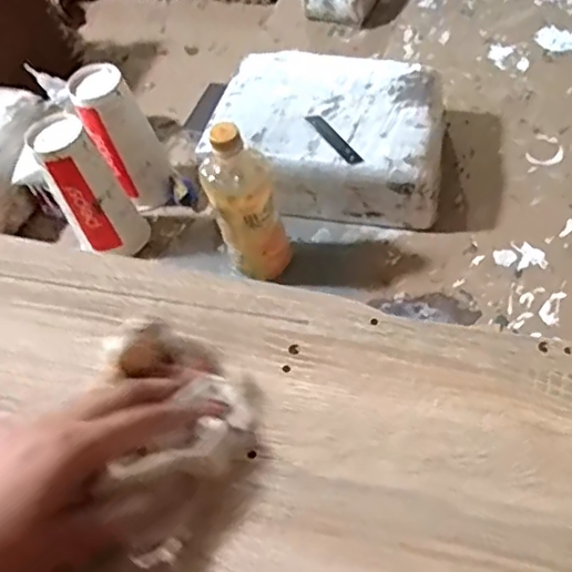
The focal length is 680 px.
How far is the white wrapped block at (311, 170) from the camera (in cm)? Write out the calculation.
Opposite edges: (198, 142), (443, 142)
Actual size ~ 30.3 cm
Size in the image = 443 - 198 = 245 px
Depth = focal length * actual size / size in the image = 680 * 30.3 / 245 = 84.1 cm
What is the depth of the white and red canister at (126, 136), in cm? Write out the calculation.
Opposite edges: (82, 66), (162, 206)
Actual size ~ 19.9 cm
Size in the image = sqrt((162 - 82)**2 + (206 - 66)**2) = 161 px
Depth = focal length * actual size / size in the image = 680 * 19.9 / 161 = 84.0 cm
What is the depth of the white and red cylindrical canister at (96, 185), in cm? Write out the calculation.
Opposite edges: (40, 120), (131, 257)
Actual size ~ 19.4 cm
Size in the image = sqrt((131 - 40)**2 + (257 - 120)**2) = 164 px
Depth = focal length * actual size / size in the image = 680 * 19.4 / 164 = 80.4 cm
